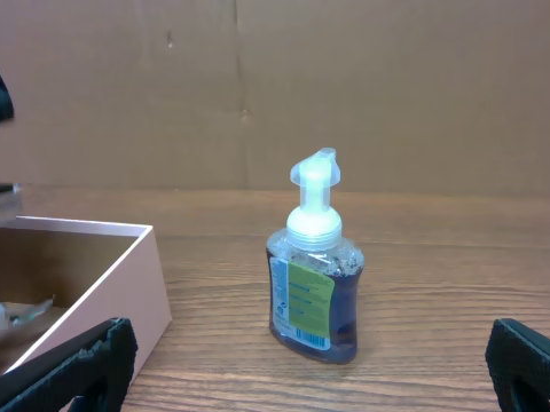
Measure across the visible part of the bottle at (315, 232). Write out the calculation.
Actual size ≈ 17.0 cm
Edges: (315, 153), (315, 358)
Size in pixels = 358 − 153 = 205 px
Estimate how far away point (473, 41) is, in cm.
52.7
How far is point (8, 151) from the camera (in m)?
0.62
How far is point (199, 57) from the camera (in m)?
0.55
